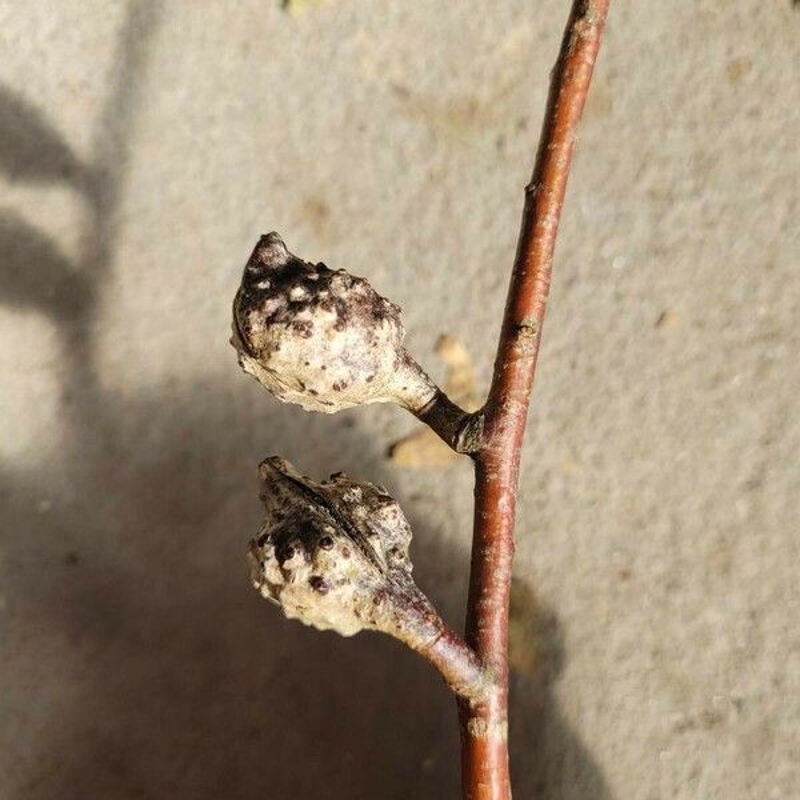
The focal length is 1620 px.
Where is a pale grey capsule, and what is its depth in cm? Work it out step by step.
Position in the image: (322, 335)
Edge pixels: (242, 282), (426, 404)
Size in the image = √((426 − 242)² + (404 − 282)²) = 221 px
Real size ≈ 2.6 cm
Depth = focal length × real size / size in the image = 1620 × 2.6 / 221 = 19.1 cm
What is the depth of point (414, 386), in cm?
20.3
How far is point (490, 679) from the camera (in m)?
0.20
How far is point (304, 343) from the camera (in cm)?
18.6
